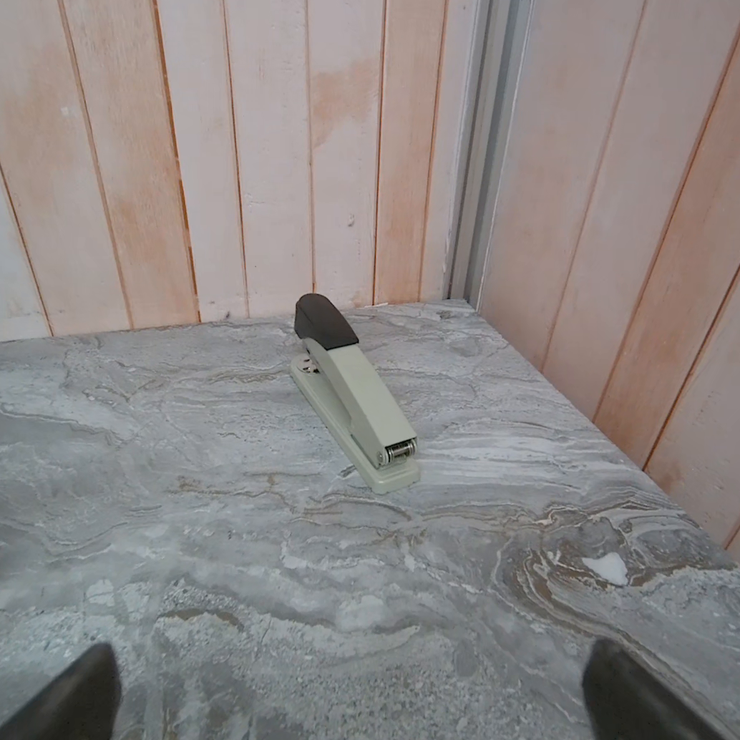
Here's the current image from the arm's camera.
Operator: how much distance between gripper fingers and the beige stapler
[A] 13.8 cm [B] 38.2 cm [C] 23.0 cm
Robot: [C]
